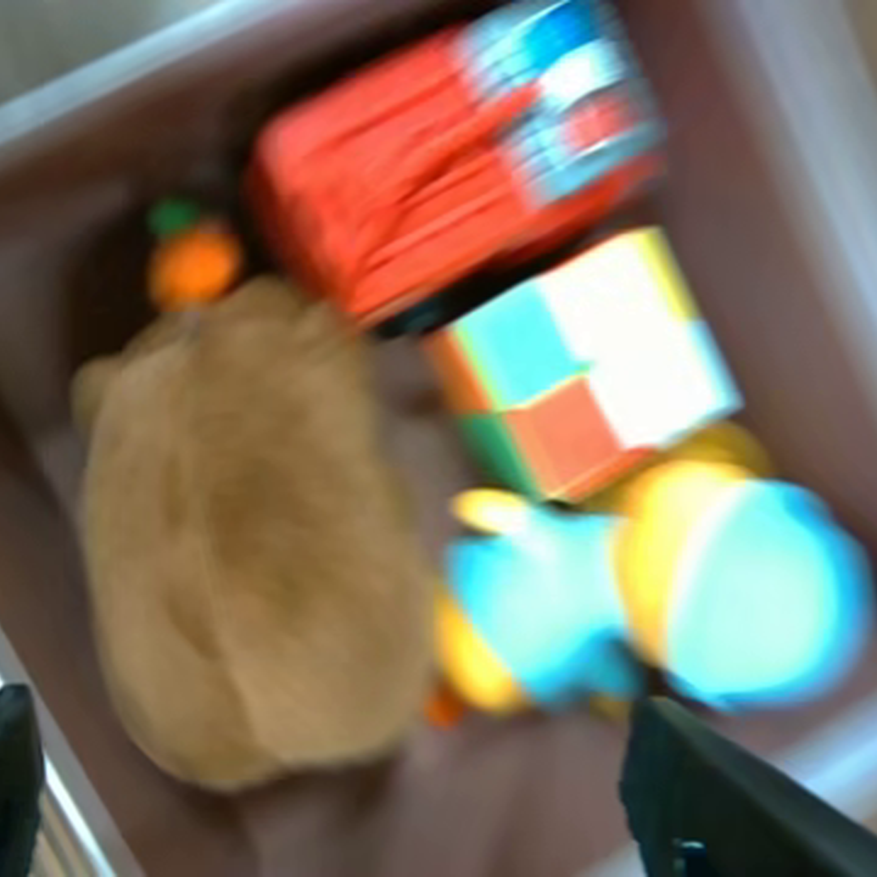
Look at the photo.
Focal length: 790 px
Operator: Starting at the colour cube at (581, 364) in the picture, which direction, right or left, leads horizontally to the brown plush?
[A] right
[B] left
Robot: [B] left
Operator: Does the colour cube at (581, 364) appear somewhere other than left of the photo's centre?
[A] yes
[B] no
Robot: [A] yes
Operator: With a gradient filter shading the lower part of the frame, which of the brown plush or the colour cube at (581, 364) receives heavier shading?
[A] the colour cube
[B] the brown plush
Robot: [B] the brown plush
